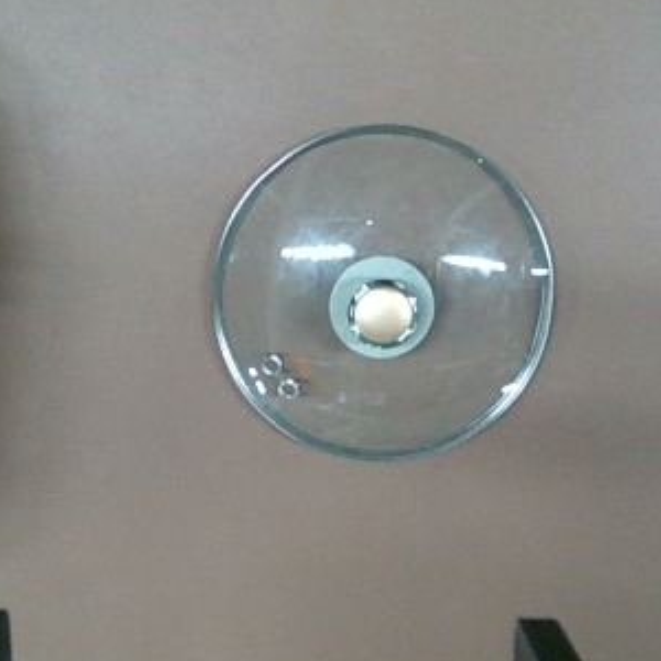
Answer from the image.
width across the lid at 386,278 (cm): 23.9
